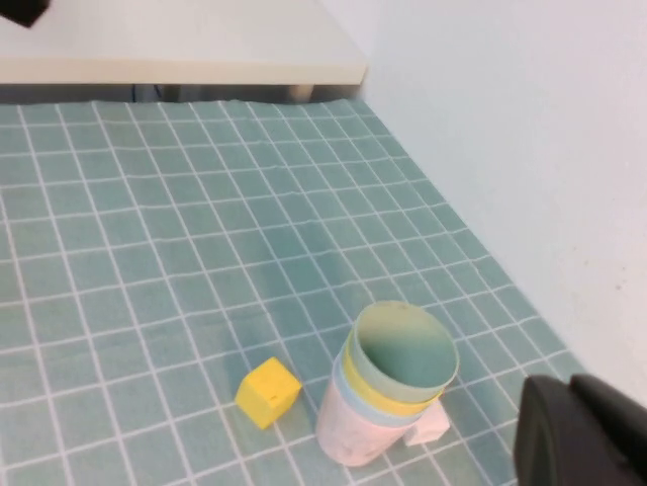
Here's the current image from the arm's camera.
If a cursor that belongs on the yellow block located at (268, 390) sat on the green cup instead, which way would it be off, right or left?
right

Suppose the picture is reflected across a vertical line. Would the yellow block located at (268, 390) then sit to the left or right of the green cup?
right

